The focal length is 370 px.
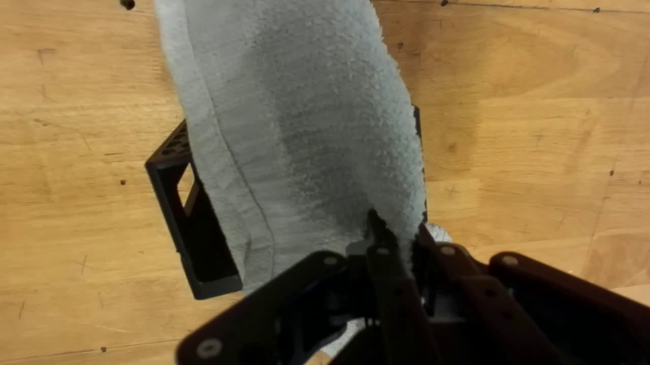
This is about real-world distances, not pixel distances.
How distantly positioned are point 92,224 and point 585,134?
0.464 m

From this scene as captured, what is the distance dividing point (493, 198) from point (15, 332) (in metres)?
0.461

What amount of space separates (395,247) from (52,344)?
0.366 metres

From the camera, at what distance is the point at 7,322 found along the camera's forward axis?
0.325 meters

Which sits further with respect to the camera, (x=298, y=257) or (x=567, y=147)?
(x=567, y=147)

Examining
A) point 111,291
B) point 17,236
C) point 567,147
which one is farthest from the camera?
point 567,147

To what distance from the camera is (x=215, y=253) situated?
20.1cm

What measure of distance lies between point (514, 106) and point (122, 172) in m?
0.347

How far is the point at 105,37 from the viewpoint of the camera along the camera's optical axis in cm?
26.4

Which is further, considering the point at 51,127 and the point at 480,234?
the point at 480,234

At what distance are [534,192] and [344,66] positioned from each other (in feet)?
1.037

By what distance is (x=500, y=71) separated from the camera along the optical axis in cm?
33.0

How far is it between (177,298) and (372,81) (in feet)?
0.960

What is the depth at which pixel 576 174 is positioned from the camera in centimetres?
38.6

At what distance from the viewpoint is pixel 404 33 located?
302mm

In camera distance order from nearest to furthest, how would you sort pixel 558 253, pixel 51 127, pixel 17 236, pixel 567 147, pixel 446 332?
1. pixel 446 332
2. pixel 51 127
3. pixel 17 236
4. pixel 567 147
5. pixel 558 253

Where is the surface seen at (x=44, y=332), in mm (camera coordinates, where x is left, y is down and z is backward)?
(253, 133, -334)

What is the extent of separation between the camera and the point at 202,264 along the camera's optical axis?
19.3 cm

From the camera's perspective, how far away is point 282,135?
158mm

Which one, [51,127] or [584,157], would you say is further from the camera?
[584,157]

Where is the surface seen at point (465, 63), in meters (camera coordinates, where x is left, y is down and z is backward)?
(-0.120, -0.105, -0.321)

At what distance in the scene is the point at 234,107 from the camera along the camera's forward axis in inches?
6.25

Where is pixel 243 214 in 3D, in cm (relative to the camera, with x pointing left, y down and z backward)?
(3.7, 1.3, -16.5)
